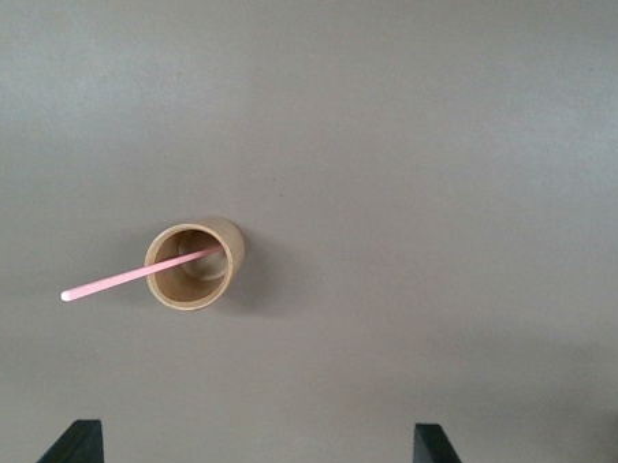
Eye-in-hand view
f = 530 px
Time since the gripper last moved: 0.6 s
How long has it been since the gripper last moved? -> 0.6 s
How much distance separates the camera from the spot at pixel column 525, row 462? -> 0.644 m.
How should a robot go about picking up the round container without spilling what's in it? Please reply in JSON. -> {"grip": "close gently around the outer sides", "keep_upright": true, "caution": "avoid knocking the stick that pokes out over the rim"}
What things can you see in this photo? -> A tan cup, a thin pink stick, a plain grey surface and two dark gripper tips at the bottom edge.
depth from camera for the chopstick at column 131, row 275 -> 0.434 m.
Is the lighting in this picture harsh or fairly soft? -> The lighting is fairly soft, with gentle, blurry shadows on the grey surface.
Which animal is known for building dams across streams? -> The beaver
